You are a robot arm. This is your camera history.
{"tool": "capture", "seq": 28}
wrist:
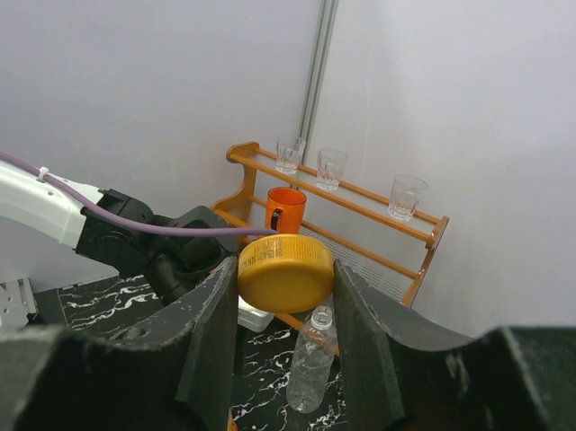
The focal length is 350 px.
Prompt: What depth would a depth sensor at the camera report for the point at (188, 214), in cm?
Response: Around 41.0 centimetres.

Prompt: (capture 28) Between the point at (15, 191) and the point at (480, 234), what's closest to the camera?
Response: The point at (15, 191).

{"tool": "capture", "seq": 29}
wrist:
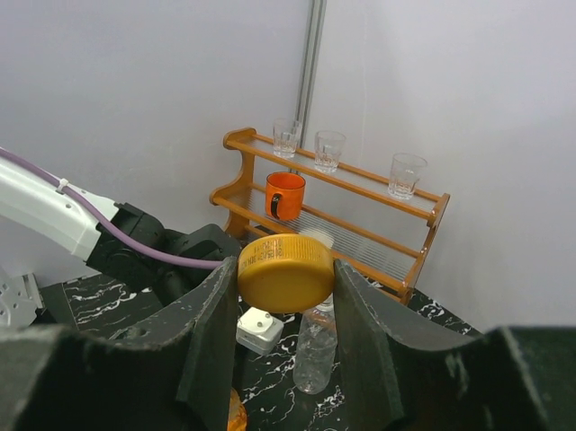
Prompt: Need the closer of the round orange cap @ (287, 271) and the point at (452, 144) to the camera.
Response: The round orange cap @ (287, 271).

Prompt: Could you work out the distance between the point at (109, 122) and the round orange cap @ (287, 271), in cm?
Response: Around 74.7 centimetres.

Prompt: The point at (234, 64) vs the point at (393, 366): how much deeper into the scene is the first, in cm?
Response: Around 77.4 centimetres.

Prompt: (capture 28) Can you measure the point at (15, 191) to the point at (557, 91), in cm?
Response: Around 78.6 centimetres.

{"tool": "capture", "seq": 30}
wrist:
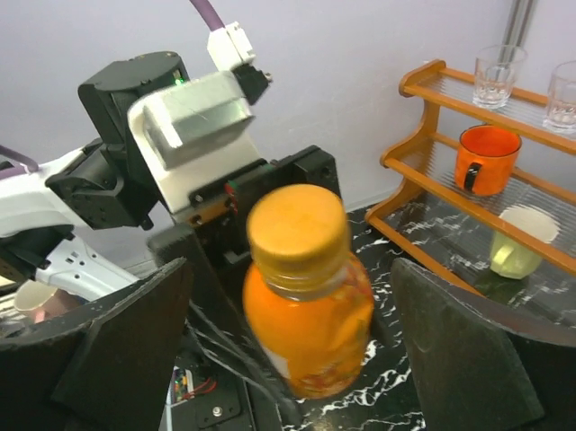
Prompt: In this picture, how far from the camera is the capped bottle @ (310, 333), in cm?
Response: Around 15.4 centimetres.

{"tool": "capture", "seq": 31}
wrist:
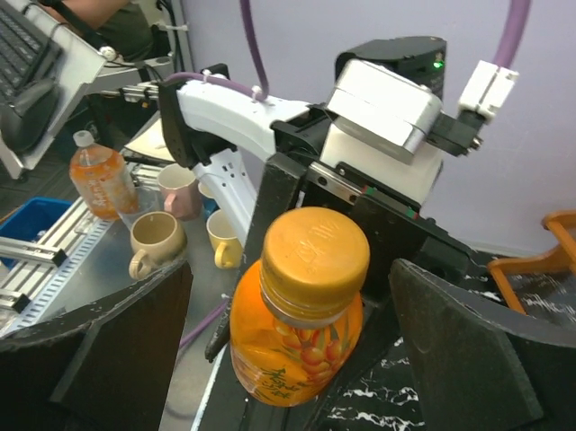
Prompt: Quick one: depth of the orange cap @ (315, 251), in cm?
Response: Around 12.3 centimetres.

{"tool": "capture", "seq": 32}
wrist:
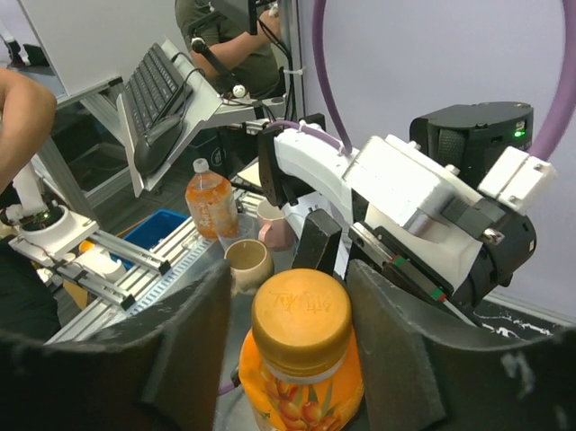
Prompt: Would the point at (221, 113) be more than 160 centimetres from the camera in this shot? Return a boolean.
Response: False

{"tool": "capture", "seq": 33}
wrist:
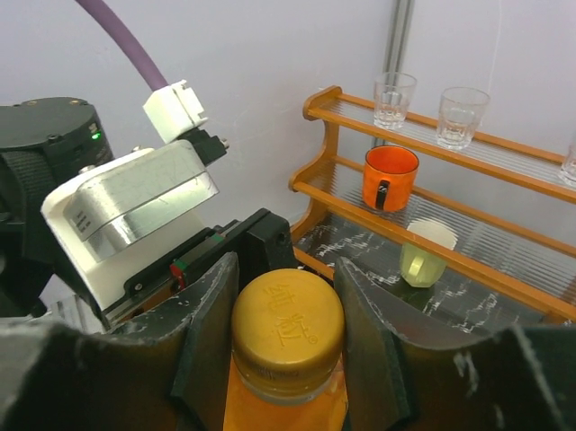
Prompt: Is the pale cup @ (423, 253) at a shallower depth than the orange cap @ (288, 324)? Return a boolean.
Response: False

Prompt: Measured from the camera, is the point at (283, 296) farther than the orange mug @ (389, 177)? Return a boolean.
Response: False

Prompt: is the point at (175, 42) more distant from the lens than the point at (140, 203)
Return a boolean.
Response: True

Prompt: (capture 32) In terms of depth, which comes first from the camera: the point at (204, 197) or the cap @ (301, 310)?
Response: The cap @ (301, 310).

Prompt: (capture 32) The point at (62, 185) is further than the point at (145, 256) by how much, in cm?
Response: Around 108.1 centimetres.

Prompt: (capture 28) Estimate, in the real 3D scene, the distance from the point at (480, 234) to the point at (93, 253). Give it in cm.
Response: Around 70.1 centimetres.

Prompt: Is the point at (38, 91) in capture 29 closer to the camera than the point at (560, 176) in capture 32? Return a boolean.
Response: False

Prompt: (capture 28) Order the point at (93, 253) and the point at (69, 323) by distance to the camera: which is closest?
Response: The point at (93, 253).

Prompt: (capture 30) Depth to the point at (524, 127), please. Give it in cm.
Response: Around 47.3 centimetres.

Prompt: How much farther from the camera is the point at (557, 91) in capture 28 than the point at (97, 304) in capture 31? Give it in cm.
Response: 49.2 centimetres.

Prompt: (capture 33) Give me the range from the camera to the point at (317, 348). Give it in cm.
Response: Around 10.9 centimetres.

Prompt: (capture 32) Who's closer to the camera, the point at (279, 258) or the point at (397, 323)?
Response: The point at (397, 323).

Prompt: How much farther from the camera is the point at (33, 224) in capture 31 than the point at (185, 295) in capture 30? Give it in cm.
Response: 117.7 centimetres.

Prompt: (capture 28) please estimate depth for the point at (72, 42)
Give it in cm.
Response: Around 62.2 centimetres.

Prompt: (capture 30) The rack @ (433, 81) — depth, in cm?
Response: Around 61.8 centimetres.

